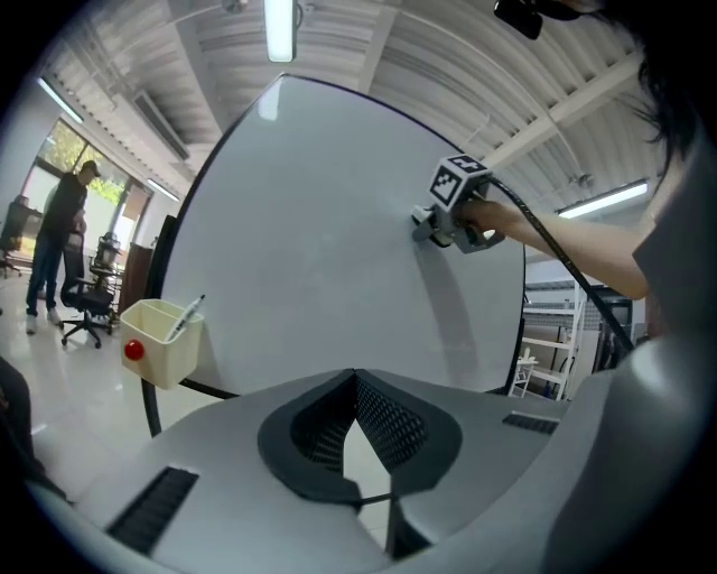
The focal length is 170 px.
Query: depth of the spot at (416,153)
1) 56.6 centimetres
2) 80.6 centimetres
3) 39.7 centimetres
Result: 3
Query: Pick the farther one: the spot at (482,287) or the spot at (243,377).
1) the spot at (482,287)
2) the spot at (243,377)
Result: 1
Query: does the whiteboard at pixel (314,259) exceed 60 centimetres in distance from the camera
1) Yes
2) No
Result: 2
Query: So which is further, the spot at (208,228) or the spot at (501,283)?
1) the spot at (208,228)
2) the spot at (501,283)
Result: 2
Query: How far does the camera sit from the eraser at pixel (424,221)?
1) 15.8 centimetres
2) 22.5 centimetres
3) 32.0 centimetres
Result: 3
